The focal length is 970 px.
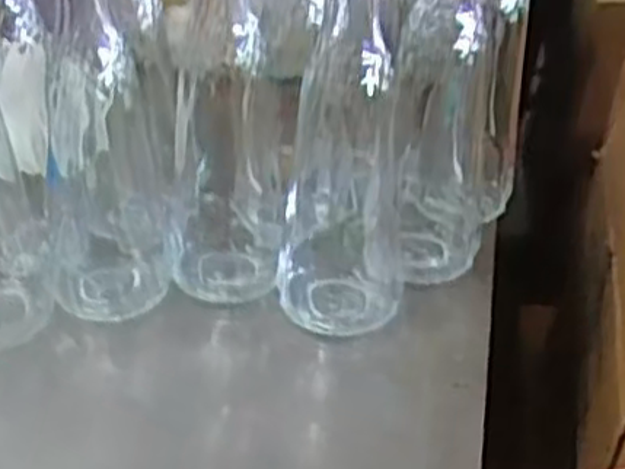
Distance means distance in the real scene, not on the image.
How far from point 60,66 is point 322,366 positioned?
0.696 feet

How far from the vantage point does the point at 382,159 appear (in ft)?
1.723

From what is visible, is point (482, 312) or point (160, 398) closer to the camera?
point (160, 398)

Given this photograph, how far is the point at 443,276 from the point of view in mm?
589

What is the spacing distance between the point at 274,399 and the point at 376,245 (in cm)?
12.4

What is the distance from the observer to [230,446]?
471 mm

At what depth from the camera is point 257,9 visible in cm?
52.8

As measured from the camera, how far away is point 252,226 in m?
0.579

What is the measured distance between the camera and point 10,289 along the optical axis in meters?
0.537

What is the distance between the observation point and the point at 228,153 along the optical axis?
1.818 ft

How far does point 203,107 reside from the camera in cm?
53.2

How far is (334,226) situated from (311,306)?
0.200ft

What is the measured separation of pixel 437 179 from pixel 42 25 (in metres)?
0.265

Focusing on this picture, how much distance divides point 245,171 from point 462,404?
17.9 cm

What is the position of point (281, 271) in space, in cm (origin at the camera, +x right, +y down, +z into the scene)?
(-1.7, 2.1, 55.6)

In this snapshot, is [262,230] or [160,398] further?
[262,230]

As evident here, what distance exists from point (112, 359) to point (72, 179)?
111mm

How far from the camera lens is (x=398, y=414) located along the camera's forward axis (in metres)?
0.501

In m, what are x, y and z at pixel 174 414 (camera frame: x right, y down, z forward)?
(-0.069, 0.090, 0.483)

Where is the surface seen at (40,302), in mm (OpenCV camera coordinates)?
(-153, 38, 536)
